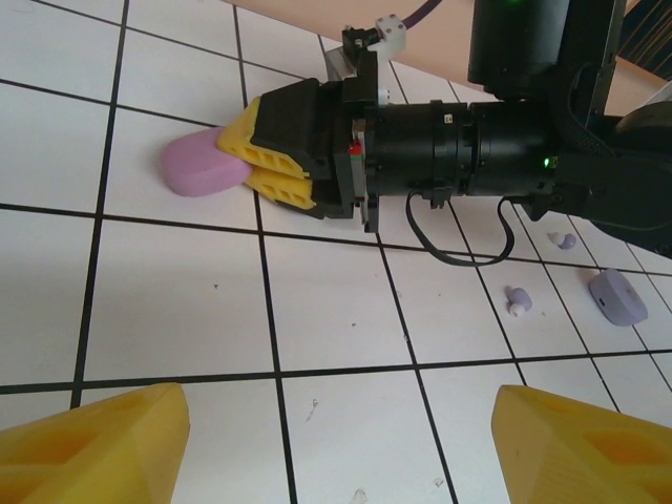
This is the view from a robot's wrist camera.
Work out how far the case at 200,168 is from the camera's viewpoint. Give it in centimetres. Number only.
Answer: 26.3
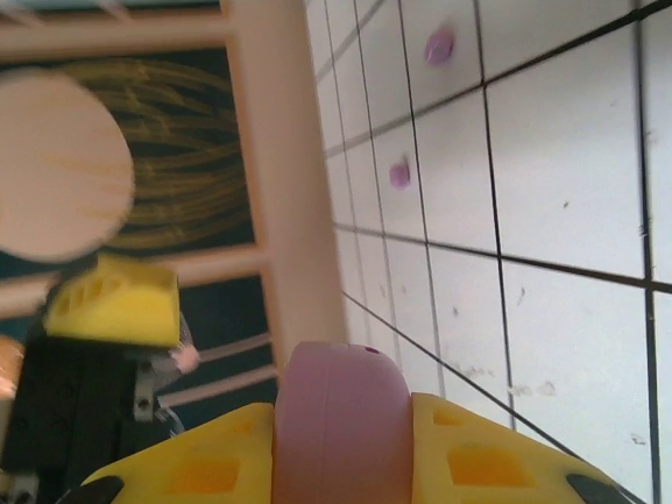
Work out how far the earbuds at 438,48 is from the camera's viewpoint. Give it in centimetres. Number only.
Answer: 28.7
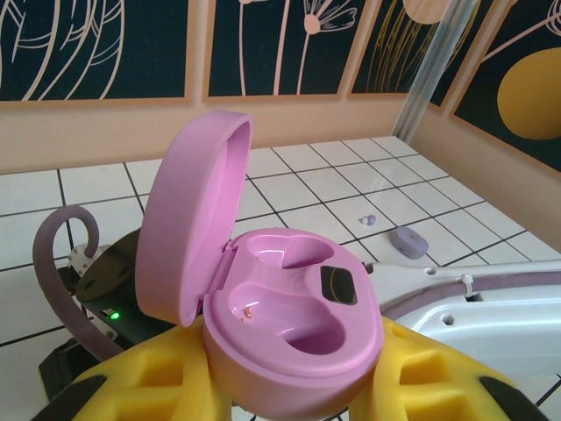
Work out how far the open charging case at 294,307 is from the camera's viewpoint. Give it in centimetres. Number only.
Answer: 7.8
